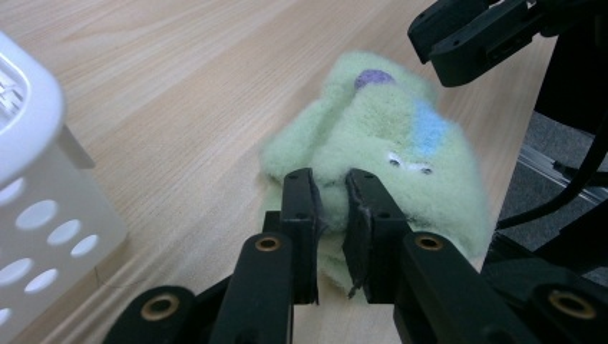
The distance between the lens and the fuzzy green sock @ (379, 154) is 0.100 meters.
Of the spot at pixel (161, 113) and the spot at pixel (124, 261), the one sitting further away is the spot at pixel (161, 113).
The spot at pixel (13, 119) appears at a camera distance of 0.060 meters.
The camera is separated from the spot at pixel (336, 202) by 0.092 meters.
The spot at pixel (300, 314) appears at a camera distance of 0.129 meters.
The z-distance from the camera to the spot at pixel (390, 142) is 0.103 meters.
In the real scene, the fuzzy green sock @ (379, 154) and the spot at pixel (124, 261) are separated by 0.110 meters, point to point.
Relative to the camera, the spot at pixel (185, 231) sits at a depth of 0.138 meters.
